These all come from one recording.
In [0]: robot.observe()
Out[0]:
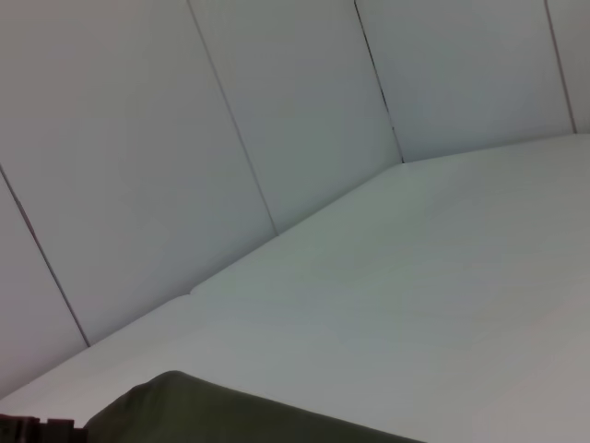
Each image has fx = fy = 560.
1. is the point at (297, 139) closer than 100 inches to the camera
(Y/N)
Y
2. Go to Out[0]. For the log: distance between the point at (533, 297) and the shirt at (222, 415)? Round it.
11 inches
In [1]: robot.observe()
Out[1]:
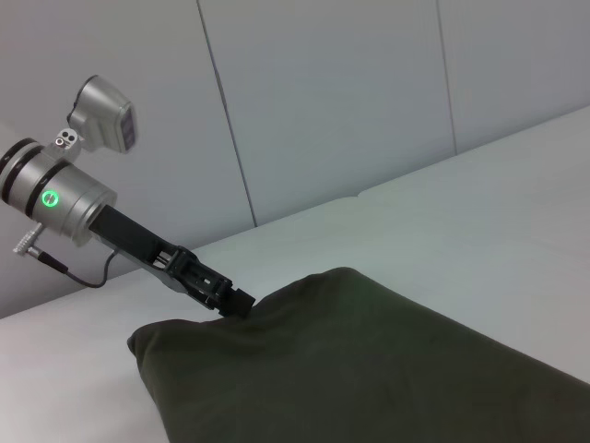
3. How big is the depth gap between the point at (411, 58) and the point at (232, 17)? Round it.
5 inches
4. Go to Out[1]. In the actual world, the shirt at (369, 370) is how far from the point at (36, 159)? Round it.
12 inches
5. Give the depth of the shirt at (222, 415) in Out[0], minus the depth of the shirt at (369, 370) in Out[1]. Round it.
3 inches
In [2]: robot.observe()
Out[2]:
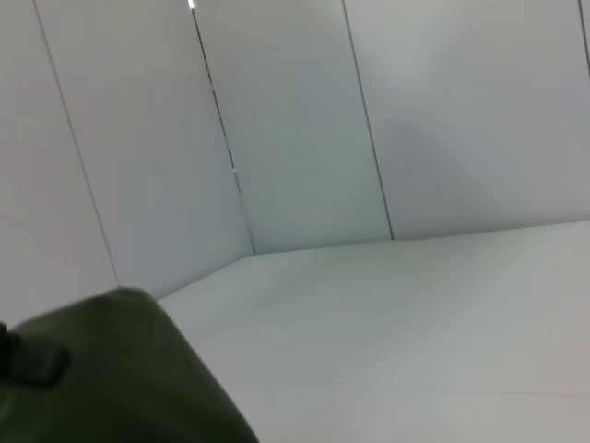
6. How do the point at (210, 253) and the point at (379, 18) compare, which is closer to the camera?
The point at (379, 18)
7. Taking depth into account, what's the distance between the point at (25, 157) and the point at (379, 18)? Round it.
26 inches
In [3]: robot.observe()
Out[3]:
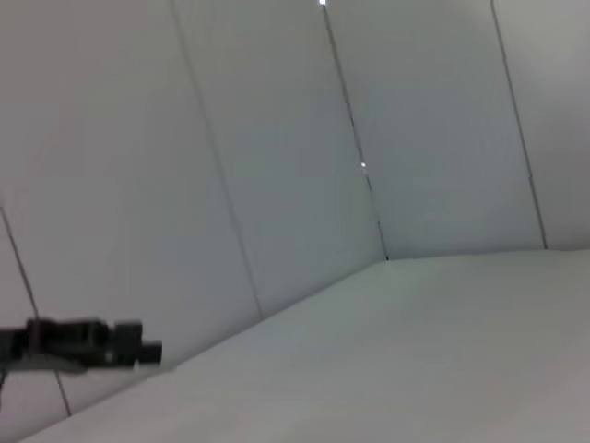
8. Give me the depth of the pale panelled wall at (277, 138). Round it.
45 inches
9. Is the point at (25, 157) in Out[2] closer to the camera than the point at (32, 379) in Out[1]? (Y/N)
N
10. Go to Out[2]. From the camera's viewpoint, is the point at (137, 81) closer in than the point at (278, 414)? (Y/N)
N
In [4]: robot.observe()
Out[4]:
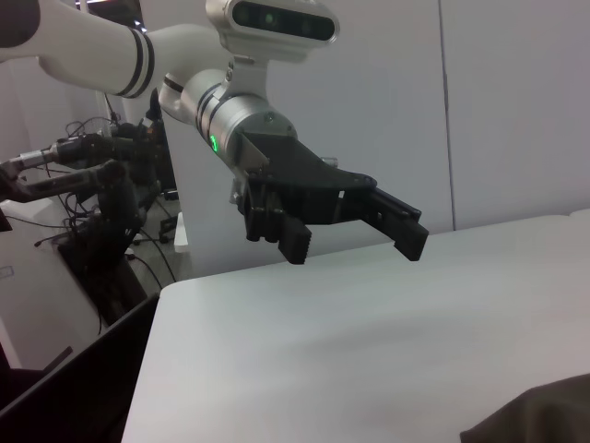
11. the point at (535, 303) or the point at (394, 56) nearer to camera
The point at (535, 303)
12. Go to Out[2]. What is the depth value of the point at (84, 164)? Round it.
41 inches
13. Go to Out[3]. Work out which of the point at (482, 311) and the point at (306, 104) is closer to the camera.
The point at (482, 311)
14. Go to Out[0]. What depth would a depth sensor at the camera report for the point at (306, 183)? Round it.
43 inches
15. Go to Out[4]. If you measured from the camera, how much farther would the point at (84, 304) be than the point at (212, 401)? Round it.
59 inches
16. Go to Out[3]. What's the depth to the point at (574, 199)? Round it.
38 inches
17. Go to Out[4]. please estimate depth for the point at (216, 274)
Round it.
33 inches
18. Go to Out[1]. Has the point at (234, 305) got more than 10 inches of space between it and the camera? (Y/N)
Y
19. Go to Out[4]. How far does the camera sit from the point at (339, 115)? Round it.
31 inches
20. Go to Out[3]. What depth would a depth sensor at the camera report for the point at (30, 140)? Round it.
33 inches
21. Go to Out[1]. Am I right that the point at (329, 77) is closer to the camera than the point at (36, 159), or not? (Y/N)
N
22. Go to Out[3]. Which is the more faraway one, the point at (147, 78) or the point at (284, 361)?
The point at (147, 78)
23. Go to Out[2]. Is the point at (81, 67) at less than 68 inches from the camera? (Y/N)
Y
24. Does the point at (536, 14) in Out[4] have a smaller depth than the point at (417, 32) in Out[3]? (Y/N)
Y
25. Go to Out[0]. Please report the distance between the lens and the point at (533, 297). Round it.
20 inches
